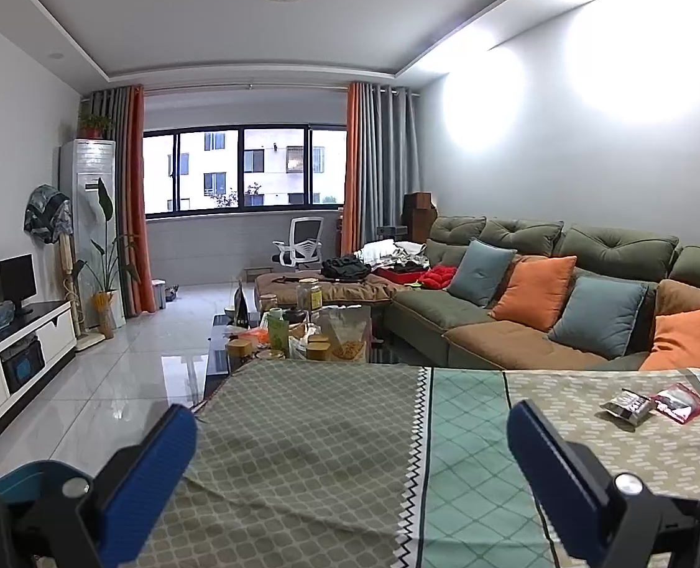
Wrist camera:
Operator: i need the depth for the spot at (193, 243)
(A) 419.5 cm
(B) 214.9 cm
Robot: A
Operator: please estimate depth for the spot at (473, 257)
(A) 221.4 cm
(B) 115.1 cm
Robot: A
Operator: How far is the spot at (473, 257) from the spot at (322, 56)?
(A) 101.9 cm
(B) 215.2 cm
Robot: B
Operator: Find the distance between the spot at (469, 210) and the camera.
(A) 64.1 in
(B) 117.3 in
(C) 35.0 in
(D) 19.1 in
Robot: B
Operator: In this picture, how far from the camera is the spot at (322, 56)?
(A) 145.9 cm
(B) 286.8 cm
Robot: B
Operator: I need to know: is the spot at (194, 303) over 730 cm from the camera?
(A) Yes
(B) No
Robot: B
